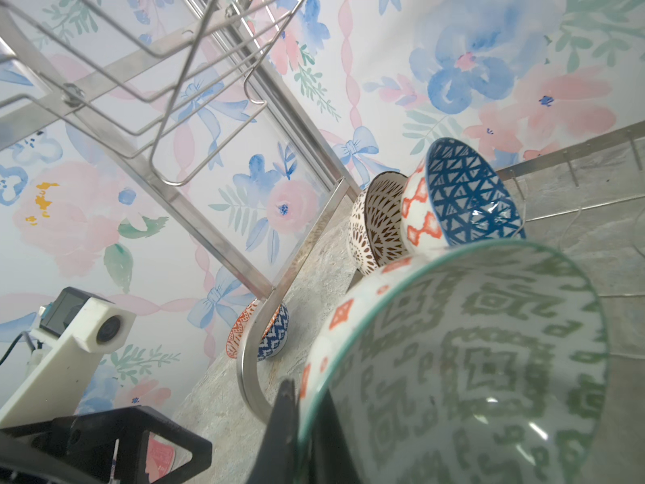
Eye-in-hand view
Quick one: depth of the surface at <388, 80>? Approximately 43.3 centimeters.
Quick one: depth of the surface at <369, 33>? Approximately 40.0 centimeters.
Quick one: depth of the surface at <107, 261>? Approximately 47.7 centimeters.
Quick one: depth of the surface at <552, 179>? Approximately 32.3 centimeters.
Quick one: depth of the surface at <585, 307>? Approximately 11.2 centimeters.
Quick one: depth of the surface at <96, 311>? Approximately 17.9 centimeters.
